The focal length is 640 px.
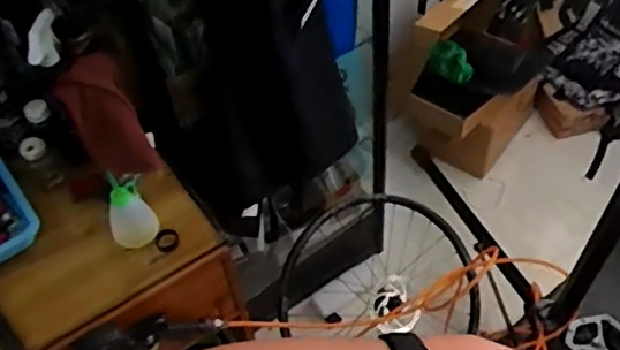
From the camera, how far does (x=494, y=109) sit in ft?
6.403

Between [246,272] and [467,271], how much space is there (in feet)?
1.705

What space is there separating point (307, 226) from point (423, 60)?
0.622 metres

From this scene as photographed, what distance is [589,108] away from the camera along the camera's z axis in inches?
85.76

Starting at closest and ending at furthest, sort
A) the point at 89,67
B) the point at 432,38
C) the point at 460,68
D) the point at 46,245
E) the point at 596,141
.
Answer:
the point at 89,67 < the point at 46,245 < the point at 432,38 < the point at 460,68 < the point at 596,141

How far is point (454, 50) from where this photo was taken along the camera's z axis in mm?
1952

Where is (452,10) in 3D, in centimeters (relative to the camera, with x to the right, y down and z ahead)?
(39.2, -45.2, 178.3)

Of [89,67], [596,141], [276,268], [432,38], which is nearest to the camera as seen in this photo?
[89,67]

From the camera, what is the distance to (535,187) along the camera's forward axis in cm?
227.8

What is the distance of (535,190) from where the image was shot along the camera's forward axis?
228.6 cm

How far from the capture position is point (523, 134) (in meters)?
2.266

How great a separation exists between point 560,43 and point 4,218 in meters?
2.010

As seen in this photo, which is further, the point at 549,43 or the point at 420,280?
the point at 549,43

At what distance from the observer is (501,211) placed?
2.346 meters

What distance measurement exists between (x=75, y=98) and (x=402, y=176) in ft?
5.093

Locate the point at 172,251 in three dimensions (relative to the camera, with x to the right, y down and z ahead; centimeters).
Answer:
(-20.9, 11.6, 96.7)

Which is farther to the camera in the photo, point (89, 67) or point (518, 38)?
point (518, 38)

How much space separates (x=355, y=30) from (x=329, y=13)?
15.8cm

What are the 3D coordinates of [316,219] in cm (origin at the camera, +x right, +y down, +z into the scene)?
(1.5, 10.8, 156.1)

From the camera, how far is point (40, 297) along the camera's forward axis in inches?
36.91

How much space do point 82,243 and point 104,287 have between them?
0.077m

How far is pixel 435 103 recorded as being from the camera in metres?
1.995

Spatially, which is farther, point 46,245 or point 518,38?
point 518,38
